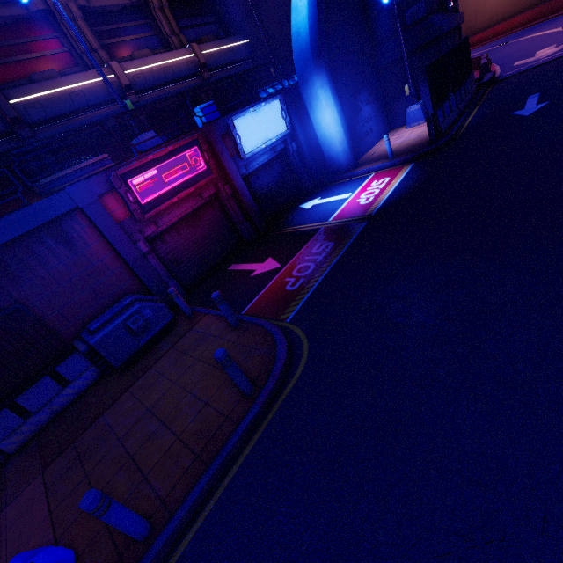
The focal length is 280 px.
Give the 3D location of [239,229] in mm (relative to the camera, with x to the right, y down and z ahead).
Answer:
(-1896, -2375, 12773)

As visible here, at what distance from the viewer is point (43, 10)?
12.1m

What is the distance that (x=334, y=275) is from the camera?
7.37 m

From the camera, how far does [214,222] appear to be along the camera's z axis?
12086mm

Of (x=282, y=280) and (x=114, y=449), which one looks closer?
(x=114, y=449)

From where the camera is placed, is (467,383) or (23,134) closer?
(467,383)

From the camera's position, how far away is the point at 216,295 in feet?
21.5

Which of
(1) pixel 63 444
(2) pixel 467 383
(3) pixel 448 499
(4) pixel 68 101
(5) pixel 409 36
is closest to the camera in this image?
(3) pixel 448 499

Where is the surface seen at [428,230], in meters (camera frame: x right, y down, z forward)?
(3.74, -1.31, 7.14)

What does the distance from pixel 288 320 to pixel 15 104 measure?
44.4 ft

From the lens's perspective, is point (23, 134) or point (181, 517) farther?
point (23, 134)

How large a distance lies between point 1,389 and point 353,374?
8830 mm

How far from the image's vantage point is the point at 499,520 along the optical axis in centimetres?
263

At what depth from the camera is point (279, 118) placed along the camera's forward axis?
13.2m

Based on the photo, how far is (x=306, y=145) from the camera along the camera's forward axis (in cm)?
1481

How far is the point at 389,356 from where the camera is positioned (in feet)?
15.2

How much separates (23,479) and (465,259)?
1025 centimetres

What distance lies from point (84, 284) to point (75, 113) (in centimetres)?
913

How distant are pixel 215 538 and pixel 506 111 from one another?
16.8m

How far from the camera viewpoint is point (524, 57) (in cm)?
1898

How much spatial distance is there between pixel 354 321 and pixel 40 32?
58.6 ft

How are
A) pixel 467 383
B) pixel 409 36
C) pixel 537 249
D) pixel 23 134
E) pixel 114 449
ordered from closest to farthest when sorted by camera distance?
pixel 467 383 < pixel 537 249 < pixel 114 449 < pixel 23 134 < pixel 409 36

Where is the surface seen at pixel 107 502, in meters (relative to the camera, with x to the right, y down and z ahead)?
(-2.14, 2.72, 3.46)
